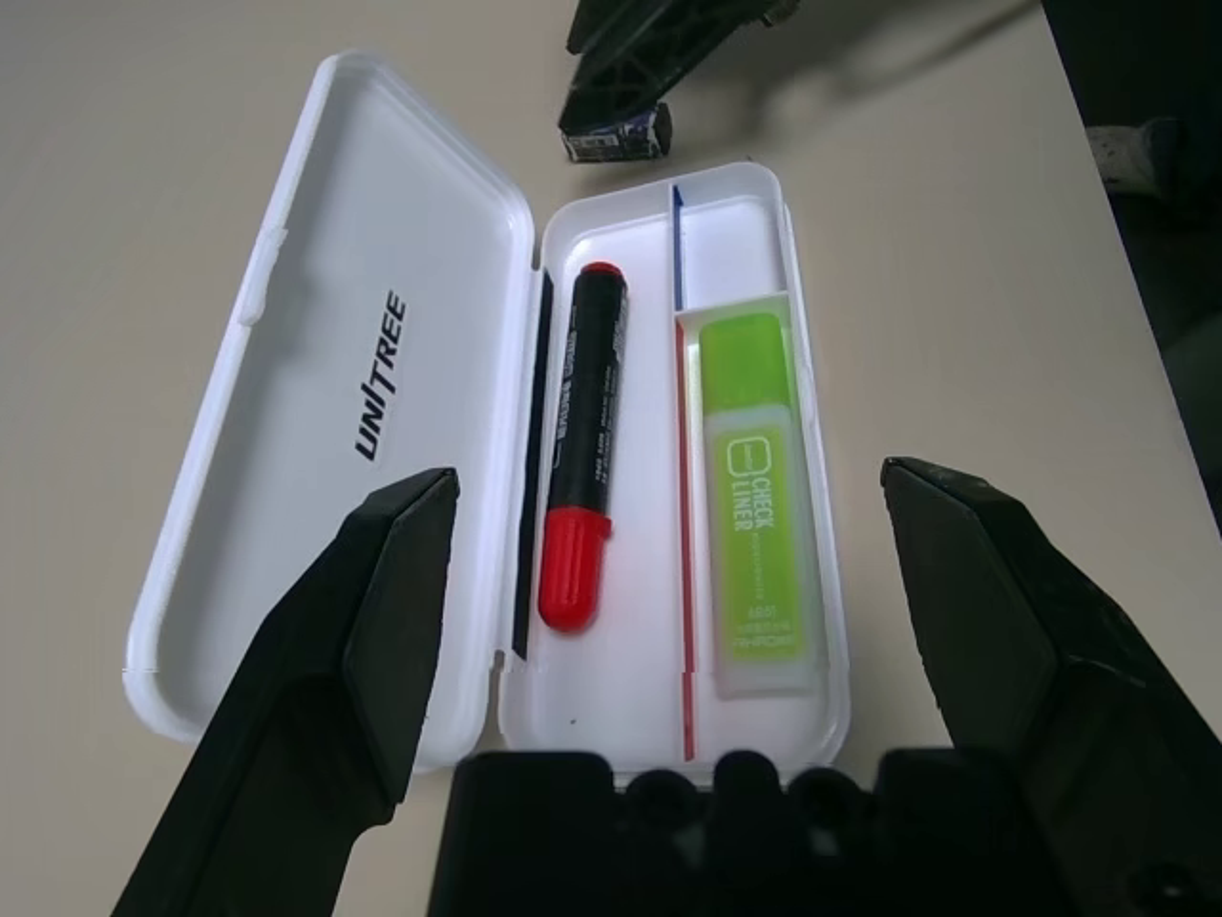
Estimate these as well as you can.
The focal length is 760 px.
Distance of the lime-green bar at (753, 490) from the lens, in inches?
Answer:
Roughly 7.7 inches.
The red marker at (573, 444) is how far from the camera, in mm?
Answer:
Roughly 217 millimetres from the viewpoint.
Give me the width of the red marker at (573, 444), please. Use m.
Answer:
0.016 metres or so.
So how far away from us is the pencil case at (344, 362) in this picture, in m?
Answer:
The pencil case at (344, 362) sits about 0.191 metres away.
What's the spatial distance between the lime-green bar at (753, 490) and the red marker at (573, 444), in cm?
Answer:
approx 5.4 centimetres
